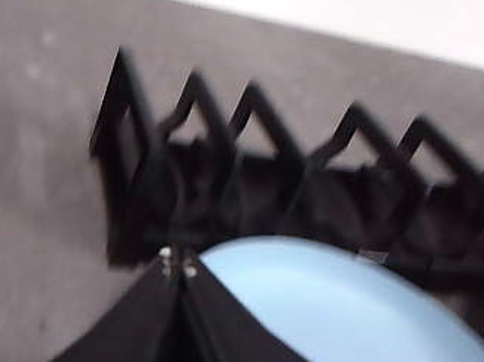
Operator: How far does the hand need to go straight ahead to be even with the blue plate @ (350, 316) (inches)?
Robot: 8.6
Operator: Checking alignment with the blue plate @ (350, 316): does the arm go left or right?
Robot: right
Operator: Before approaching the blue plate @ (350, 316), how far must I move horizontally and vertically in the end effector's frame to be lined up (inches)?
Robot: 4.0 to the right, 6.5 down
